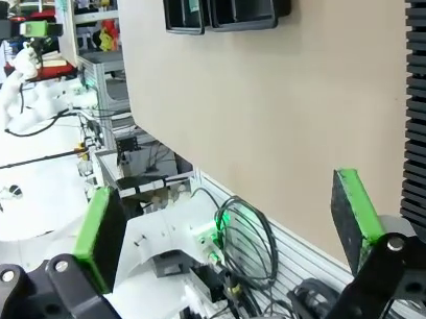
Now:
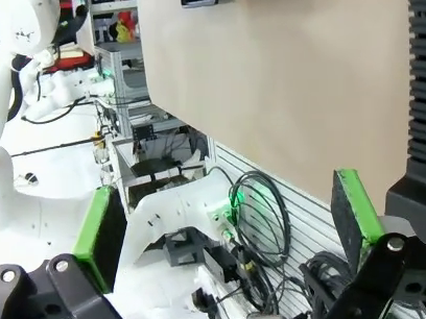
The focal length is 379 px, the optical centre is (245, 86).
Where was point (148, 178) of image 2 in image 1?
[133, 191]
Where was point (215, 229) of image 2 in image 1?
[201, 252]
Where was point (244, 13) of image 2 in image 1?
[232, 47]
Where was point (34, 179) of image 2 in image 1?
[19, 192]
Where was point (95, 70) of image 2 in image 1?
[78, 80]
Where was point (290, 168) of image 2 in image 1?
[278, 208]
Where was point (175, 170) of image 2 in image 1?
[160, 182]
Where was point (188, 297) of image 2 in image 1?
[175, 316]
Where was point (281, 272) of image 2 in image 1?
[268, 295]
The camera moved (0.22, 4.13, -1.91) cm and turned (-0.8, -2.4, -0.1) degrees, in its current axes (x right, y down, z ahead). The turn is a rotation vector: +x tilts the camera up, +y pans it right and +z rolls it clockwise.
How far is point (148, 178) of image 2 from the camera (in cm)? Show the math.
In image 1: (133, 191)
Lens distortion: too large to triangulate
Depth by eye ≈ 267.2 cm
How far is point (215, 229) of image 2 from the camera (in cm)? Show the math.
In image 1: (201, 252)
Lens distortion: too large to triangulate
Depth by eye ≈ 97.1 cm
